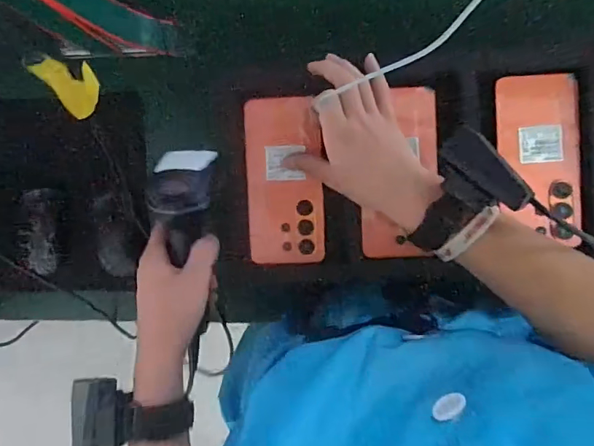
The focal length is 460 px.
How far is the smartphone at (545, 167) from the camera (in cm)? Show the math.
Edges: (557, 72), (563, 243)
Physical span parallel to the image plane: about 17.0 cm
Apparent span = sqrt((563 - 557)^2 + (243 - 72)^2) = 171 px
Distance from the camera = focal length * physical span / apparent span = 460 * 17.0 / 171 = 45.7 cm
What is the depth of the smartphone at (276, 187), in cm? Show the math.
Edges: (281, 97), (288, 264)
Physical span parallel to the image plane: about 17.2 cm
Apparent span = sqrt((288 - 281)^2 + (264 - 97)^2) = 167 px
Distance from the camera = focal length * physical span / apparent span = 460 * 17.2 / 167 = 47.4 cm
